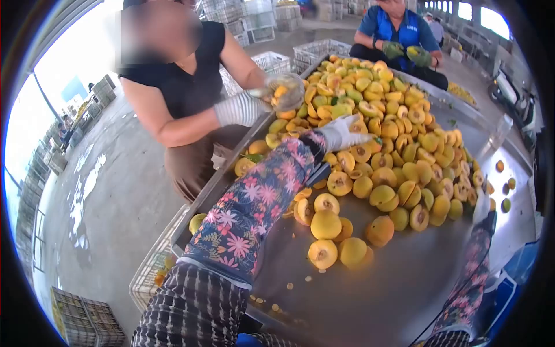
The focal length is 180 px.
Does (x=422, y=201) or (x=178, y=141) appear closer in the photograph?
(x=422, y=201)

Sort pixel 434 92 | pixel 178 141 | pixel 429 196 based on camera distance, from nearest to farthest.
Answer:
pixel 429 196, pixel 178 141, pixel 434 92

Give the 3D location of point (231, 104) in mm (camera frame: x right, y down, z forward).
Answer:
(-107, -156, 393)

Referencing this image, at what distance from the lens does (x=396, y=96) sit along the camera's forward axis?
47.4 centimetres

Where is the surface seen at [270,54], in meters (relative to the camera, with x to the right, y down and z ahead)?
(-0.054, -1.040, 1.358)

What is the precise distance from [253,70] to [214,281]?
23.26 inches

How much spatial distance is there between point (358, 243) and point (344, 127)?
245 millimetres

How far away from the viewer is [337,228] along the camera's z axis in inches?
13.22

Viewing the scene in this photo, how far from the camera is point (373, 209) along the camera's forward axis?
0.41 m

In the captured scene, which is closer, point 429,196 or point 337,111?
point 429,196

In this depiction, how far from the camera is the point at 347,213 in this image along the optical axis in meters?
0.42

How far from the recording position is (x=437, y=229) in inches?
11.69

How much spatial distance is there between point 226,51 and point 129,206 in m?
1.25

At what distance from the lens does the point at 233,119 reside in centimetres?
41.7

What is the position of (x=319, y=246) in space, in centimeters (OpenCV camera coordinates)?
(8.3, 14.7, 31.9)

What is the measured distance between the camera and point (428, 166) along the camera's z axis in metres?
0.33

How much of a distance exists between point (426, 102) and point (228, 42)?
727 millimetres

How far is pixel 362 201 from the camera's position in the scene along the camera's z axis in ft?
1.36

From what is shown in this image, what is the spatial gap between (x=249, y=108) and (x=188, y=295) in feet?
1.26

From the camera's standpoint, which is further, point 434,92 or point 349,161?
point 434,92

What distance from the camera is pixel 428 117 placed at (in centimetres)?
43.4

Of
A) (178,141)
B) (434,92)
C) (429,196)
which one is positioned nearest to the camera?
(429,196)

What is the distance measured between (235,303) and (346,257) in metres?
0.24
